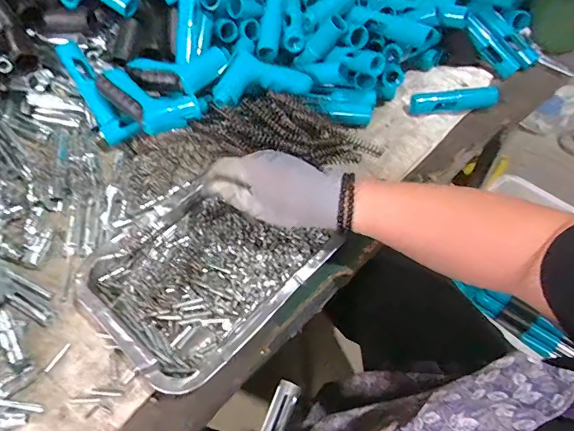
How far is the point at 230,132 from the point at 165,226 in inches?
5.78

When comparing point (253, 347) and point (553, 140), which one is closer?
point (253, 347)

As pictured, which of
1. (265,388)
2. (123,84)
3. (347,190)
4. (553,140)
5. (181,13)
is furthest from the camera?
(553,140)

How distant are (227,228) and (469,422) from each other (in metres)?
0.313

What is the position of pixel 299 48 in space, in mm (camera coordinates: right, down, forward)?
(19, -245, 632)

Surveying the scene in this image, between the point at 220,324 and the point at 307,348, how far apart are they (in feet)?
1.985

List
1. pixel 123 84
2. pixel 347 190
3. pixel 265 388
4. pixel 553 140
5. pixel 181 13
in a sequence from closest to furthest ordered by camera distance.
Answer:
pixel 347 190 < pixel 123 84 < pixel 181 13 < pixel 265 388 < pixel 553 140

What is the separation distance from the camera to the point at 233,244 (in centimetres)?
48.9

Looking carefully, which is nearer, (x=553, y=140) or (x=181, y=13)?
(x=181, y=13)

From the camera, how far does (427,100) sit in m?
0.616

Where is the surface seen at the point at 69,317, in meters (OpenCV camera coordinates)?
(-0.223, 0.104, 0.443)

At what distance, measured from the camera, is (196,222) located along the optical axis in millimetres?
504

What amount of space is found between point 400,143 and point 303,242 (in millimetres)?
222

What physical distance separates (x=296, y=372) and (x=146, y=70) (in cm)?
71.0

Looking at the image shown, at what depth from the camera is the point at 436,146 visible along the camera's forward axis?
22.98 inches

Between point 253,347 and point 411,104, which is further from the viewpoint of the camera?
point 411,104

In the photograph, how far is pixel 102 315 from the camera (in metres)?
0.414

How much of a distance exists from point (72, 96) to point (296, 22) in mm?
341

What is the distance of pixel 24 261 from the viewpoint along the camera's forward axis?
1.553 ft

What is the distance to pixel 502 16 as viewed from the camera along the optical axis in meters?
0.697

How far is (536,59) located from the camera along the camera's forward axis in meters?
0.686

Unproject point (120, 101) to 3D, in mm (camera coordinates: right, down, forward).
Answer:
(-212, -145, 549)

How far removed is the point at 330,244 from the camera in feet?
1.516
